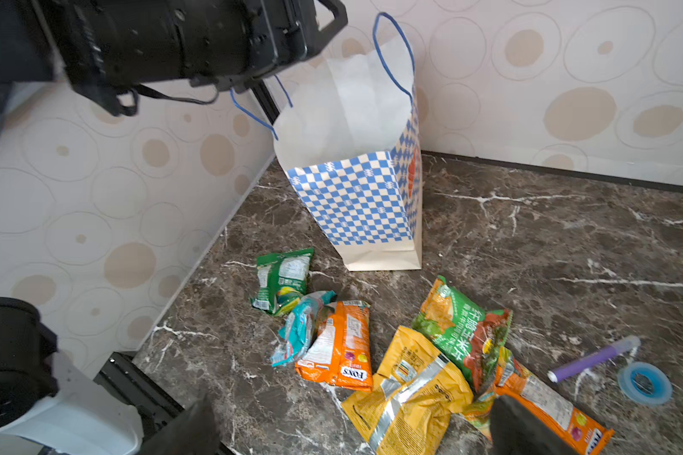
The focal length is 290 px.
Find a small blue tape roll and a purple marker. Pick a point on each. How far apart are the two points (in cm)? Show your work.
Small blue tape roll: at (645, 384), depth ~ 38.3 cm
Purple marker: at (631, 342), depth ~ 41.4 cm
Offset across the image ~ 4.5 cm
Depth offset = 41.4 - 38.3 = 3.1 cm
Straight-line distance = sqrt(offset across the image**2 + depth offset**2) = sqrt(4.5**2 + 3.1**2) = 5.5 cm
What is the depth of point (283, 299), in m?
0.58
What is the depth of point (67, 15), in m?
0.15
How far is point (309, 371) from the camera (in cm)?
47.8
